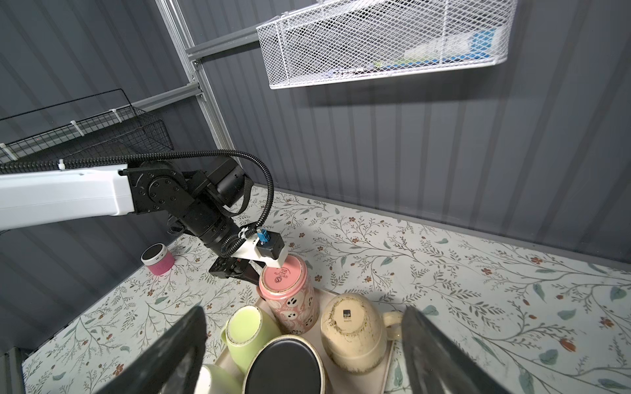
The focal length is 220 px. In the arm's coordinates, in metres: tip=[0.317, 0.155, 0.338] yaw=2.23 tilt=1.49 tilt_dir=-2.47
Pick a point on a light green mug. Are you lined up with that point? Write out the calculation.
Light green mug: pixel (244, 329)
Where the gripper would land if it went straight down: below the image
Offset right in the image ≈ -0.141 m
Offset up in the image ≈ 0.131 m
Image right, in the arm's axes = (cos(yaw), sin(yaw)) = (cos(2.23), sin(2.23)) = (-0.612, 0.790)
Image up, in the arm's axes = (-sin(yaw), cos(yaw)) = (-0.790, -0.612)
Move = offset right * image right + offset up * image up = -0.141 * (-0.612, 0.790) + 0.131 * (-0.790, -0.612) = (-0.017, -0.192) m
Target = tip + move = (0.317, 0.155) + (-0.017, -0.192) = (0.300, -0.037) m
Length of the move = sqrt((-0.017)^2 + (-0.192)^2) = 0.193 m
Lined up (within 0.02 m)? 0.193 >= 0.02, so no
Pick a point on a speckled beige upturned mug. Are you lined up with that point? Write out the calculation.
Speckled beige upturned mug: pixel (352, 329)
Where the gripper would land if it went straight down: below the image
Offset right in the image ≈ 0.019 m
Offset up in the image ≈ 0.117 m
Image right, in the arm's axes = (cos(yaw), sin(yaw)) = (cos(2.23), sin(2.23)) = (-0.612, 0.790)
Image up, in the arm's axes = (-sin(yaw), cos(yaw)) = (-0.790, -0.612)
Move = offset right * image right + offset up * image up = 0.019 * (-0.612, 0.790) + 0.117 * (-0.790, -0.612) = (-0.104, -0.057) m
Target = tip + move = (0.317, 0.155) + (-0.104, -0.057) = (0.213, 0.098) m
Length of the move = sqrt((-0.104)^2 + (-0.057)^2) = 0.119 m
Lined up (within 0.02 m)? 0.119 >= 0.02, so no
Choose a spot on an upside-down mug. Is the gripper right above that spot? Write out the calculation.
Upside-down mug: pixel (287, 301)
Where the gripper would land if it went straight down: below the image
Offset right in the image ≈ -0.077 m
Offset up in the image ≈ 0.166 m
Image right, in the arm's axes = (cos(yaw), sin(yaw)) = (cos(2.23), sin(2.23)) = (-0.612, 0.790)
Image up, in the arm's axes = (-sin(yaw), cos(yaw)) = (-0.790, -0.612)
Move = offset right * image right + offset up * image up = -0.077 * (-0.612, 0.790) + 0.166 * (-0.790, -0.612) = (-0.084, -0.162) m
Target = tip + move = (0.317, 0.155) + (-0.084, -0.162) = (0.233, -0.007) m
Length of the move = sqrt((-0.084)^2 + (-0.162)^2) = 0.182 m
Lined up (within 0.02 m)? 0.182 >= 0.02, so no
